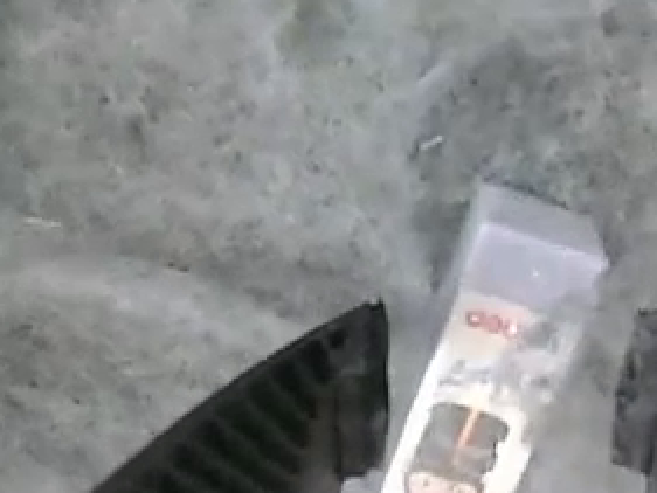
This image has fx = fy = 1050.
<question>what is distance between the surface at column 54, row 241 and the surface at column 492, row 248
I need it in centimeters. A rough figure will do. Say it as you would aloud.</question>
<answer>six centimetres</answer>
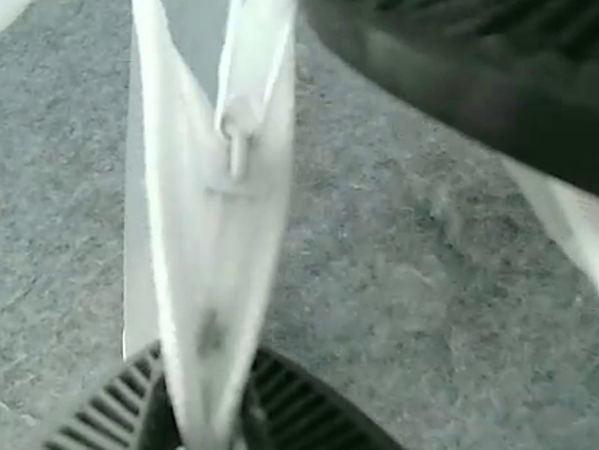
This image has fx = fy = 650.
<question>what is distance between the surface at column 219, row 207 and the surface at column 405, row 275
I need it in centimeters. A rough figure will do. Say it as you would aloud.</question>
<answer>nineteen centimetres</answer>
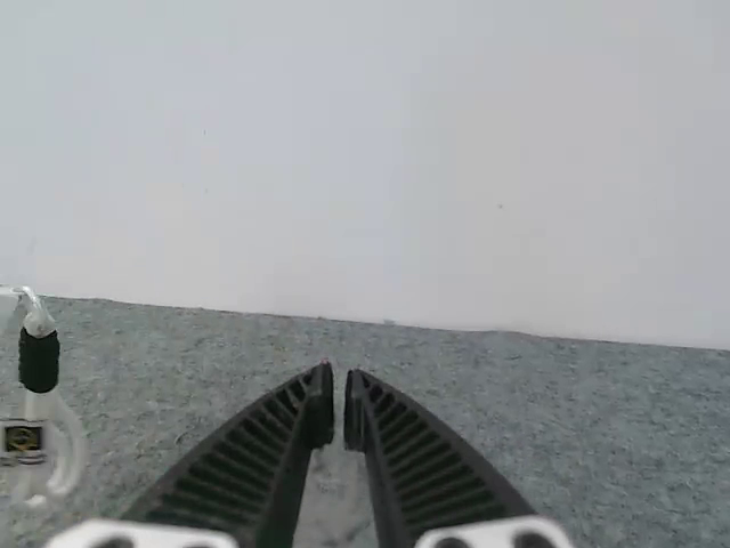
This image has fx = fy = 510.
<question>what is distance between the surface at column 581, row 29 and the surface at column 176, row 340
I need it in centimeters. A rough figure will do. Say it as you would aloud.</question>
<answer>forty-one centimetres</answer>
